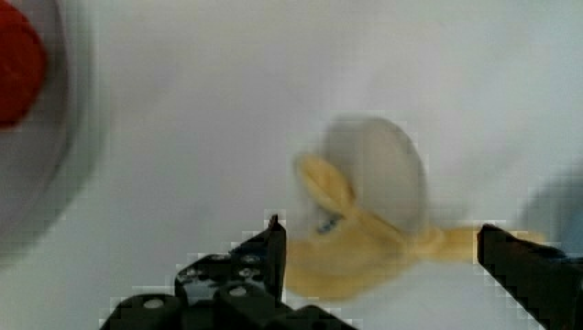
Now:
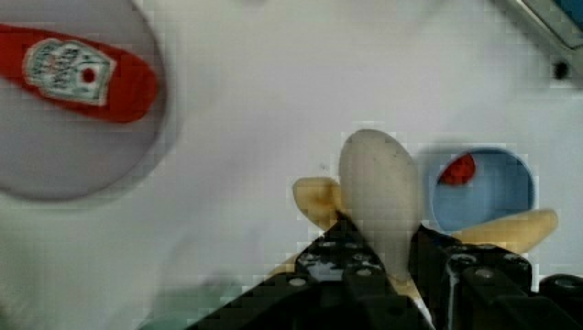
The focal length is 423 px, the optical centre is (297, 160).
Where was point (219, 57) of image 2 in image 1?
out of view
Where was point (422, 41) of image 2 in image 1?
out of view
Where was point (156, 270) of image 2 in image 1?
out of view
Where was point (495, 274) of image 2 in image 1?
on the gripper
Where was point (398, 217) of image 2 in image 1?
moved
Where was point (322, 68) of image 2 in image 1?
out of view
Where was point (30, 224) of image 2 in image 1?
out of view
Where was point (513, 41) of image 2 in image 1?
out of view
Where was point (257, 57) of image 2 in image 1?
out of view
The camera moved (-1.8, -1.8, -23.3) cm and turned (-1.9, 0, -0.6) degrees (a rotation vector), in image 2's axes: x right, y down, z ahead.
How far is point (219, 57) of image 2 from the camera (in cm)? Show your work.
Match in image 1: out of view, so can't triangulate
Estimated depth: about 45.4 cm
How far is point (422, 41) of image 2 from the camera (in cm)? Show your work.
Match in image 1: out of view, so can't triangulate
Estimated depth: about 44.5 cm
